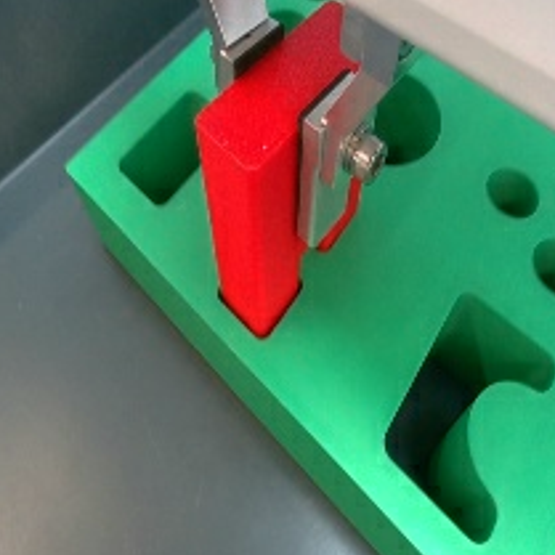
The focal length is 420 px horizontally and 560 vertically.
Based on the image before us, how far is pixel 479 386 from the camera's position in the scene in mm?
194

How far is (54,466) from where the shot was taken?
19.0 cm

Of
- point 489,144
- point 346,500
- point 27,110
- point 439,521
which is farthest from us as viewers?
point 27,110

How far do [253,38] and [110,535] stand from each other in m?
0.163

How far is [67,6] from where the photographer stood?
25.7 cm

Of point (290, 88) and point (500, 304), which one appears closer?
point (290, 88)

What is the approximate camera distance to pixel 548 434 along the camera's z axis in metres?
0.144

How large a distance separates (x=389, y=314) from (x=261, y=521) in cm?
8.7

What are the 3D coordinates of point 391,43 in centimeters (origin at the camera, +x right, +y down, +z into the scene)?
(2.6, -4.1, 9.6)

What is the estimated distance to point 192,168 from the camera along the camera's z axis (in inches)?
9.77

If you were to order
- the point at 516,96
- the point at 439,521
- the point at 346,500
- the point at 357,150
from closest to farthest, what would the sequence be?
the point at 516,96 < the point at 357,150 < the point at 439,521 < the point at 346,500

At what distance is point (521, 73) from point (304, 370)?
0.107 m

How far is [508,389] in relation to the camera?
0.494 ft

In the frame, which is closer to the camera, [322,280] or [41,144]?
[322,280]

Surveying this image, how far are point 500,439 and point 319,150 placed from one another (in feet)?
0.326

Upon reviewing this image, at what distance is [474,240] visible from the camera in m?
0.176

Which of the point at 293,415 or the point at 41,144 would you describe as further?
the point at 41,144

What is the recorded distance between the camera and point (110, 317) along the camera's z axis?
220 mm

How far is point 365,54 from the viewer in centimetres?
10.5

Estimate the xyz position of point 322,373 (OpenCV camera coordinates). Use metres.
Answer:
(0.017, 0.027, 0.154)

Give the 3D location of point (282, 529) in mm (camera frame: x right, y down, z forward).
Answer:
(2, 82, 179)

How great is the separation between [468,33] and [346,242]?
0.367ft
